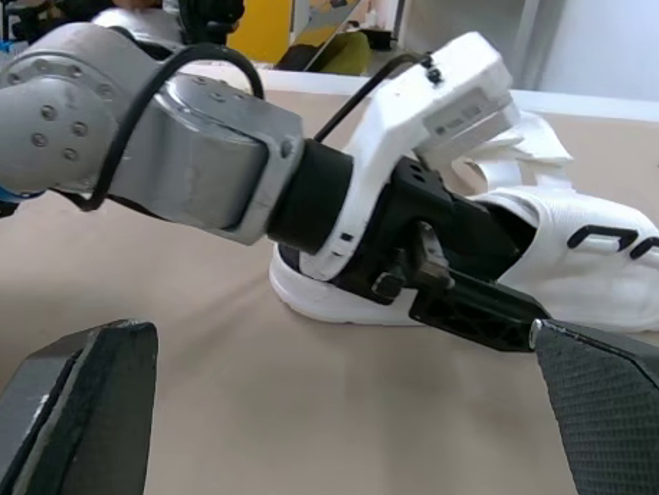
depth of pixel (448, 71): 0.218 m
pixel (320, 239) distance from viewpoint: 0.241 m
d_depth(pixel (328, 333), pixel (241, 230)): 0.046 m
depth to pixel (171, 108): 0.215 m
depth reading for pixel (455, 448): 0.233 m
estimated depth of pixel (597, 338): 0.088 m
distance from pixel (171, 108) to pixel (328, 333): 0.134 m
